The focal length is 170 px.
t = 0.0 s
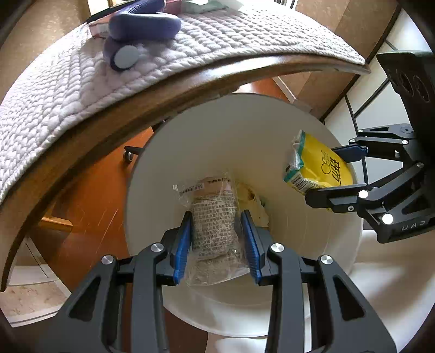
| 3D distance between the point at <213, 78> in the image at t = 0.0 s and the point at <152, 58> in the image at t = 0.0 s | 3.1 cm |
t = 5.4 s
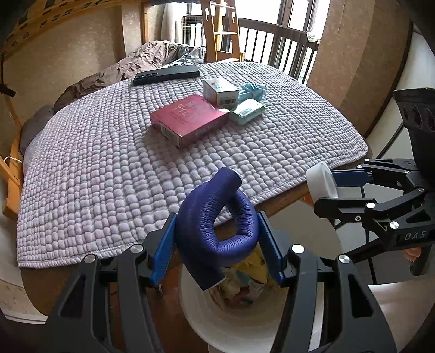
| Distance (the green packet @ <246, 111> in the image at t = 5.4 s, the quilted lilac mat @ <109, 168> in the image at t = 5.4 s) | 16.8 cm |
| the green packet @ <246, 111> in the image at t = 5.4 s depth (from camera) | 19.1 cm |
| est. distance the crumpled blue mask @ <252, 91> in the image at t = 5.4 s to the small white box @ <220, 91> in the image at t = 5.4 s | 6.1 cm |
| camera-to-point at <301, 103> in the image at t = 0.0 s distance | 106.8 cm |
